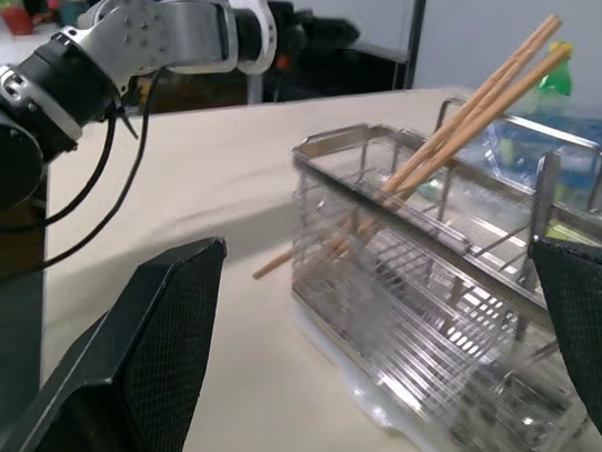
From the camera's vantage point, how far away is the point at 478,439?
230 mm

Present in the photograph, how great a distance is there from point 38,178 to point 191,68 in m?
0.148

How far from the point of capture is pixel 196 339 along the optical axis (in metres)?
0.081

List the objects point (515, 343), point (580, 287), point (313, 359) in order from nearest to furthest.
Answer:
point (580, 287) → point (515, 343) → point (313, 359)

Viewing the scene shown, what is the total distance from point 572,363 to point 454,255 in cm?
10.6

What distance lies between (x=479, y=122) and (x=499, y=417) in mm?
158

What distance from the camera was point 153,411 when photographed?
64 mm

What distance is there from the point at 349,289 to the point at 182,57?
0.216 m

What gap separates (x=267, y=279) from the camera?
0.390 m

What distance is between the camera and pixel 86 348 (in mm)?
62

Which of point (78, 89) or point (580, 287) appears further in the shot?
point (78, 89)

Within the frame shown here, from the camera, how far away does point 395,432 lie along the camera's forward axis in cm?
27.1

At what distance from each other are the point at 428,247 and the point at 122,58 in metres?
0.245

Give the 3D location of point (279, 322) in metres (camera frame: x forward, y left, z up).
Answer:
(0.348, 0.017, -0.077)

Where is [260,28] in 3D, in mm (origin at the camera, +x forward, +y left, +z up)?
(376, 35, 170)

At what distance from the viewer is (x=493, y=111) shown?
243 mm

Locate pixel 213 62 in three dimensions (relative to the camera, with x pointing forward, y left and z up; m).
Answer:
(0.360, 0.071, 0.134)

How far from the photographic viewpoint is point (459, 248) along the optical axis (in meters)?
0.186

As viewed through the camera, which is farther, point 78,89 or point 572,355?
point 78,89

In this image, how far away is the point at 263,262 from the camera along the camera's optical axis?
0.408 metres

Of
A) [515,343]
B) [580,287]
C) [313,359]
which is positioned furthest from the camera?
[313,359]

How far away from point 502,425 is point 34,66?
1.134ft
